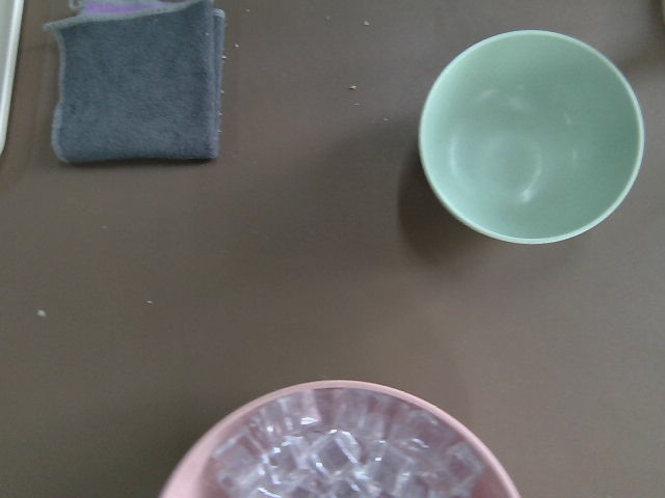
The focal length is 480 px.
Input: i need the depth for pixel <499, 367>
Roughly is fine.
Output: About 34 cm.
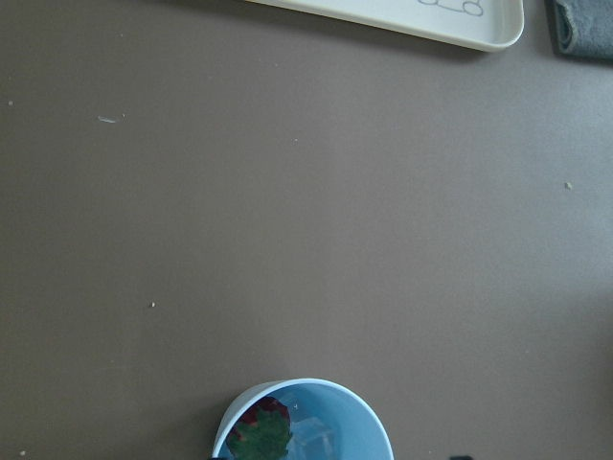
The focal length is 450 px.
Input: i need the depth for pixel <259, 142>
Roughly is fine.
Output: About 28 cm.
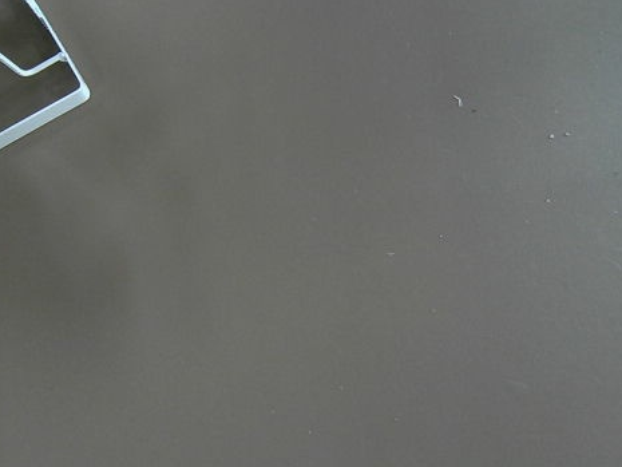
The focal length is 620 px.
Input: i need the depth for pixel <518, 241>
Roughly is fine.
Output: About 36 cm.
